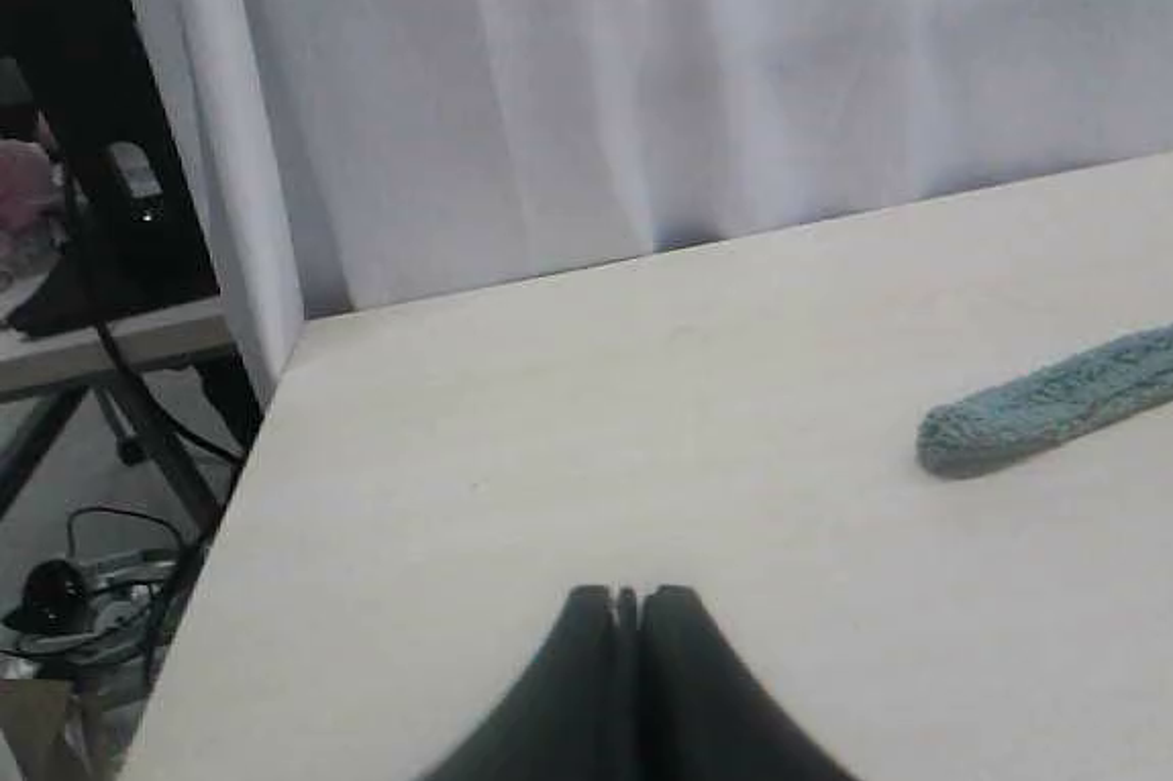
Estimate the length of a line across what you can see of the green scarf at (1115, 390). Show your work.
Actual size ≈ 3.7 cm
Edges: (1100, 346), (1126, 419)
Size in the image = √((1126 - 1100)² + (419 - 346)²) = 77 px
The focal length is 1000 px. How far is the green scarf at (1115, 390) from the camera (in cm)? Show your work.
Depth = focal length × actual size / size in the image = 1000 × 3.7 / 77 = 48.1 cm
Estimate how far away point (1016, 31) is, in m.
0.64
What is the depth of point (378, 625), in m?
0.42
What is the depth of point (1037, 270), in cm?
56.9
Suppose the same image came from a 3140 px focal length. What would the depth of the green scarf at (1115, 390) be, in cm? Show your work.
Depth = focal length × actual size / size in the image = 3140 × 3.7 / 77 = 150.9 cm
